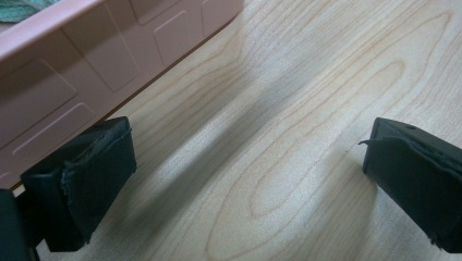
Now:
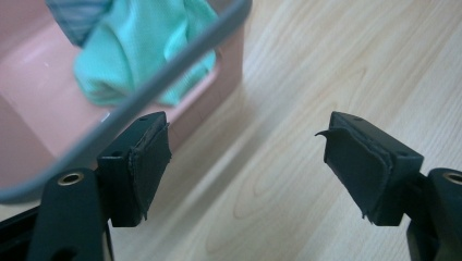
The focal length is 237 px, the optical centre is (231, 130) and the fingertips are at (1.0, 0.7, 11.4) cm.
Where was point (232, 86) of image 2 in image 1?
[226, 18]
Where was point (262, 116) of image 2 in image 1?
[274, 71]
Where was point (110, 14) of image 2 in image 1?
out of view
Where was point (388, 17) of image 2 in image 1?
out of view
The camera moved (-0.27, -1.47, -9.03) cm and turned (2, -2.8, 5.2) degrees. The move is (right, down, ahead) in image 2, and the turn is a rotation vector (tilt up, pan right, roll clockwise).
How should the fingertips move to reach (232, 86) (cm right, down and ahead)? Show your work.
Match in image 1: (226, 18)
Lens distortion: small
Corrected for the turn = (226, 18) rotated by (-2, 2.8, -5.2) degrees = (228, 28)
Parallax in y = 28 - 86 = -58 px
Pixels from centre = 28 - 130 = -102 px
Depth = (focal length · move down - pixels from centre · move ahead) / parallax = (237 · (-1.47) - (-102) · (-9.03)) / (-58) = (-348.39 - 921.06) / (-58) = -1269.45 / (-58) = 21.9 cm
Right of the camera = (x - centre x) · depth / focal length = (232 - 231) · 21.9 / 237 = 0.1 cm
Down from the camera = (y - centre y) · depth / focal length = (86 - 130) · 21.9 / 237 = -4.1 cm
Offset = (right, down, depth) - fingertips = (0.1, -4.1, 21.9) - (1.0, 0.7, 11.4) = (-0.9, -4.8, 10.5) cm
If I closed now, would that point be between the fingertips? no
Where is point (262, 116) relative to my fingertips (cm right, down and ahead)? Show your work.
Match in image 1: (274, 71)
Lens distortion: small
Corrected for the turn = (274, 71) rotated by (-2, 2.8, -5.2) degrees = (280, 75)
Parallax in y = 75 - 116 = -41 px
Pixels from centre = 75 - 130 = -55 px
Depth = (focal length · move down - pixels from centre · move ahead) / parallax = (237 · (-1.47) - (-55) · (-9.03)) / (-41) = (-348.39 - 496.65) / (-41) = -845.04 / (-41) = 20.6 cm
Right of the camera = (x - centre x) · depth / focal length = (262 - 231) · 20.6 / 237 = 2.7 cm
Down from the camera = (y - centre y) · depth / focal length = (116 - 130) · 20.6 / 237 = -1.2 cm
Offset = (right, down, depth) - fingertips = (2.7, -1.2, 20.6) - (1.0, 0.7, 11.4) = (1.7, -1.9, 9.2) cm
If I closed now, would that point be between the fingertips? no
